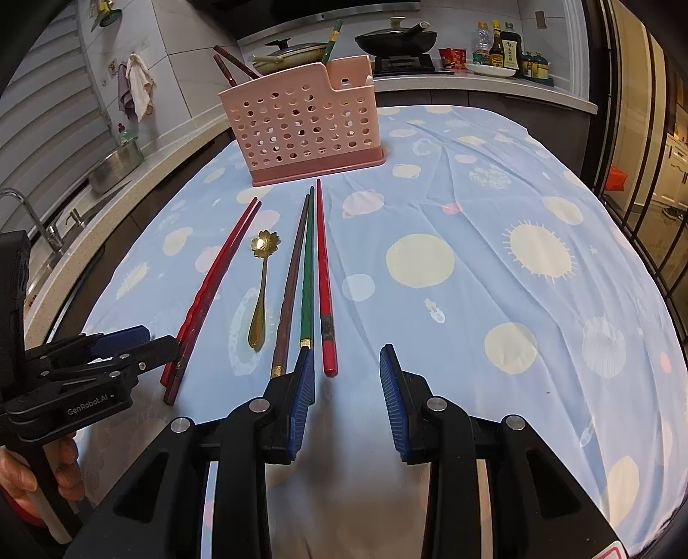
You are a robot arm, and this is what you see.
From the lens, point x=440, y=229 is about 21 centimetres away.
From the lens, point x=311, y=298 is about 19 centimetres away.
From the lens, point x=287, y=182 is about 32 centimetres away.
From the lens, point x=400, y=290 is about 18 centimetres away.
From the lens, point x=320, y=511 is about 10 centimetres away.
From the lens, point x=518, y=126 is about 41 centimetres away.
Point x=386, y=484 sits 10 centimetres from the camera.
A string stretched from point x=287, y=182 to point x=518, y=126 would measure 51 centimetres.
